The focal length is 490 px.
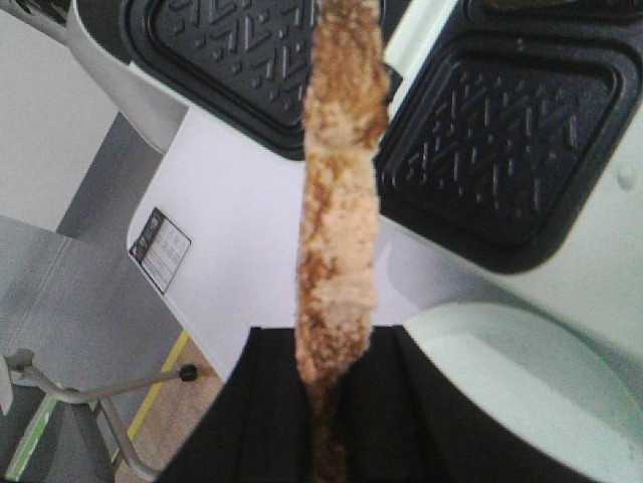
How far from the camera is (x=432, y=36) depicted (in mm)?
331

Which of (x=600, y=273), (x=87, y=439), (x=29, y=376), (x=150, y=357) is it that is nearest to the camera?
(x=600, y=273)

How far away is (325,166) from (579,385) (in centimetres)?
23.1

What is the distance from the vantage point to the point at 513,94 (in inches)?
10.80

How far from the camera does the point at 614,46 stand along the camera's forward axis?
243 millimetres

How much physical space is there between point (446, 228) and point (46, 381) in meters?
1.420

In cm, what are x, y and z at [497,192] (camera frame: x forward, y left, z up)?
(26.0, -9.4, 1.9)

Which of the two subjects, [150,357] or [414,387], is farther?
[150,357]

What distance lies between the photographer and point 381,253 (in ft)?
1.221

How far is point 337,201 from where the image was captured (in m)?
0.083

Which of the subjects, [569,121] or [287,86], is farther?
[287,86]

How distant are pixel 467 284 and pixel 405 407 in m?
0.244

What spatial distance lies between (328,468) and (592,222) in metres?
0.183

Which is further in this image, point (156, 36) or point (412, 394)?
point (156, 36)

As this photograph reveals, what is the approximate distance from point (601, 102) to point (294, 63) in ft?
0.561

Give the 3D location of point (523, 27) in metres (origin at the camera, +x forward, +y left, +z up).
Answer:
(0.283, -0.116, 0.114)

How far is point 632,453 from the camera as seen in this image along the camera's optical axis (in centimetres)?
22.8

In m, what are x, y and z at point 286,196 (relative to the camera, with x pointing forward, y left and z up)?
(0.471, 0.030, 0.032)

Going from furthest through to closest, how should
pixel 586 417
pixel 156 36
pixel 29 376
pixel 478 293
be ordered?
pixel 29 376 > pixel 478 293 > pixel 156 36 > pixel 586 417

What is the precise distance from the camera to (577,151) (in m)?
0.238

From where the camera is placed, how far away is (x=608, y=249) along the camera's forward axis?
0.214 metres

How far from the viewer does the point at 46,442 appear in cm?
134.9

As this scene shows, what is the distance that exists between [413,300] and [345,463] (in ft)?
0.849
